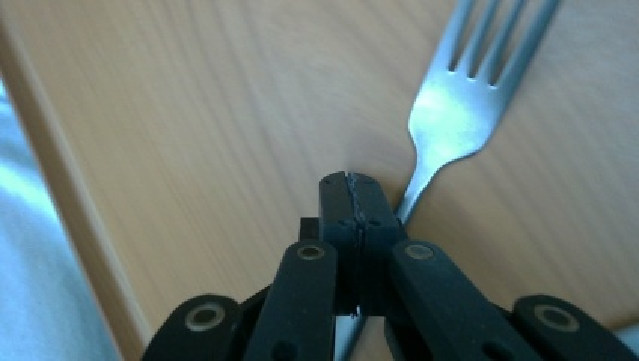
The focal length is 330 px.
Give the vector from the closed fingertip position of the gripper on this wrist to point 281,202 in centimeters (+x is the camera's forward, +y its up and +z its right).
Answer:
(0.9, -0.2, -2.3)

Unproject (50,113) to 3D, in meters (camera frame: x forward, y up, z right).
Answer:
(0.171, 0.035, -0.141)

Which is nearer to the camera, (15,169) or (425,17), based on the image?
(425,17)

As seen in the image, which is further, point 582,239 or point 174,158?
point 174,158

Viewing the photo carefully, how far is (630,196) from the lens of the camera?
83 mm

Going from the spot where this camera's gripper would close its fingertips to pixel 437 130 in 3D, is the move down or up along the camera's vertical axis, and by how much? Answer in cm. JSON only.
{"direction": "up", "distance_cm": 2.2}

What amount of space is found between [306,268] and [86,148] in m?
0.154

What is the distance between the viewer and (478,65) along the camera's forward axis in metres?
0.095

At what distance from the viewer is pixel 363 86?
0.107 m

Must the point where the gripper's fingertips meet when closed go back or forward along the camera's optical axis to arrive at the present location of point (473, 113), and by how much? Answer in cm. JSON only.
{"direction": "back", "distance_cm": 1.7}

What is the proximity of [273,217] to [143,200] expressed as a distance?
0.069m

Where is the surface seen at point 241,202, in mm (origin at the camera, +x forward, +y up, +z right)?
(129, -9, -30)

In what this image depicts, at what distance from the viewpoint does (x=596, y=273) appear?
0.282 feet

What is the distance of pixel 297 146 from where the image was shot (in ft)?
0.385

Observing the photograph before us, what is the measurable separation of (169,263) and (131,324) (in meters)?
0.039

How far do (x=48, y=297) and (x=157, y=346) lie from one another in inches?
5.74

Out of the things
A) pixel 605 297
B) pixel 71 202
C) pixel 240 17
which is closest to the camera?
pixel 605 297

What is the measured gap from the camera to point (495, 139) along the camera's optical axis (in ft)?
0.307

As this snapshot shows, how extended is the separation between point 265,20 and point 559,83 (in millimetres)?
96

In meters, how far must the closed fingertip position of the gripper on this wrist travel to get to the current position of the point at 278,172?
0.027

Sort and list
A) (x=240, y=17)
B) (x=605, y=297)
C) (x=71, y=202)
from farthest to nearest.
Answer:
1. (x=71, y=202)
2. (x=240, y=17)
3. (x=605, y=297)

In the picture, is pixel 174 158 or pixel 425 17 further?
pixel 174 158

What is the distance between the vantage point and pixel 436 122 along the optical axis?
0.099m

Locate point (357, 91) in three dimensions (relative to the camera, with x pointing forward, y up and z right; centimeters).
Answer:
(10.8, 2.9, 1.3)

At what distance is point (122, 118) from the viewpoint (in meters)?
0.151

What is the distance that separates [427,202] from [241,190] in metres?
0.069

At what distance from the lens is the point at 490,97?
9.3cm
